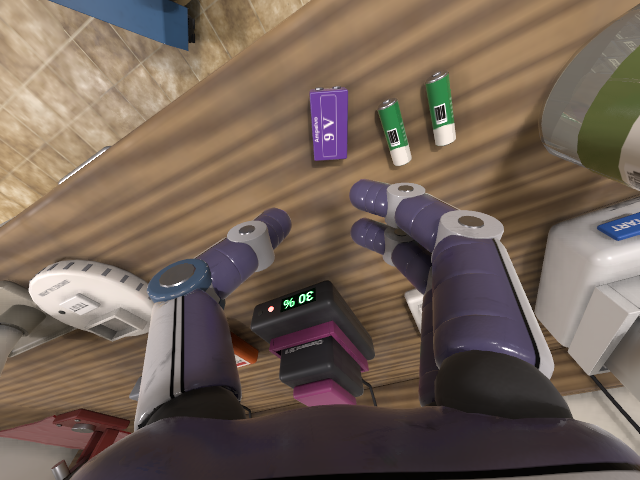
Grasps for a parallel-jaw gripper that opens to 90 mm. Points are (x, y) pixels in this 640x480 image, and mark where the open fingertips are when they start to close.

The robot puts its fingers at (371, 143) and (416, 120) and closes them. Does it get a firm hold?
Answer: Yes

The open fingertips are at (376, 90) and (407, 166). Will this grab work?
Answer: Yes

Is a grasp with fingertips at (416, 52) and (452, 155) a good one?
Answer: Yes

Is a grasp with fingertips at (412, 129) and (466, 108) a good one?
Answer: Yes

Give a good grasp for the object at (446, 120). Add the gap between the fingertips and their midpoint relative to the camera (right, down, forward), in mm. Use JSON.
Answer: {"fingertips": [[414, 121], [462, 97]], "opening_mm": 36, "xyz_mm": [89, -98, 170]}

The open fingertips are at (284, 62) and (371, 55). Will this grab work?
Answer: No

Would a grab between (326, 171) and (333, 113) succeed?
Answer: No

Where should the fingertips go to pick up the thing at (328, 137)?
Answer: [[298, 124], [360, 121]]

